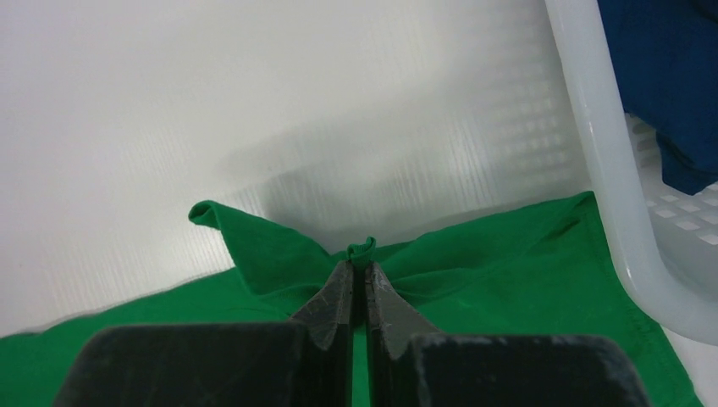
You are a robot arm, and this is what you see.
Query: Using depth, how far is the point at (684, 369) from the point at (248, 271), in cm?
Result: 25 cm
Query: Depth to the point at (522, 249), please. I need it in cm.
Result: 21 cm
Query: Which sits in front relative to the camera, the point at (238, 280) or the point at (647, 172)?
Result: The point at (647, 172)
